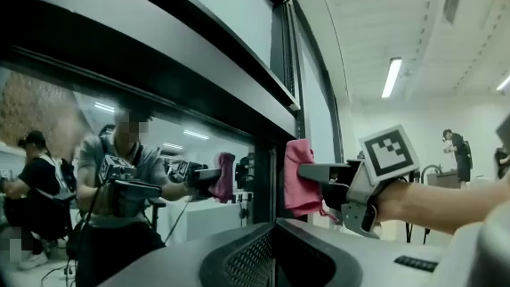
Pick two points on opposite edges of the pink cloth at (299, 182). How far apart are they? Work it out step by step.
Physical size ≈ 15.0 cm
Opposite edges: (288, 142), (309, 213)
Size in the image = √((309 − 288)² + (213 − 142)²) = 74 px
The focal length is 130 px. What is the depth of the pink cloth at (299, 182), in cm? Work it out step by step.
Depth = focal length × physical size ÷ size in the image = 130 × 15.0 ÷ 74 = 26.4 cm
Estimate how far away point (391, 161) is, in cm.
13.9
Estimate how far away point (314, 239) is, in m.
0.07
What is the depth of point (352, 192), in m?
0.17
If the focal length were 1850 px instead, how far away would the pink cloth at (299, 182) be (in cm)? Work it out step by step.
Depth = focal length × physical size ÷ size in the image = 1850 × 15.0 ÷ 74 = 375.0 cm
